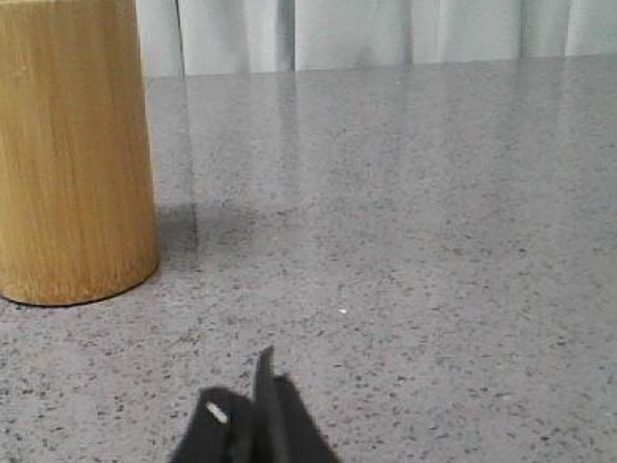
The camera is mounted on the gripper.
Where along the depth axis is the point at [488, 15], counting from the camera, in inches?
In this image, the depth of the point at [488, 15] is roughly 29.4 inches.
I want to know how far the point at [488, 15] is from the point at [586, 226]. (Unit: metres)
The straight-line distance between the point at [488, 15] and the point at [586, 226] is 0.396 metres.
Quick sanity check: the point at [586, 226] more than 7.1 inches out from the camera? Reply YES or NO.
YES.
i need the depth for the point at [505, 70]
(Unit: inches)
Relative to the camera, the point at [505, 70] sits at a depth of 28.5 inches.
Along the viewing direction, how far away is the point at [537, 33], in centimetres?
In camera coordinates, the point at [537, 33] has a depth of 76.5 centimetres.
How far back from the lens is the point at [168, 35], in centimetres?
The point at [168, 35] lies at roughly 74.0 centimetres from the camera.
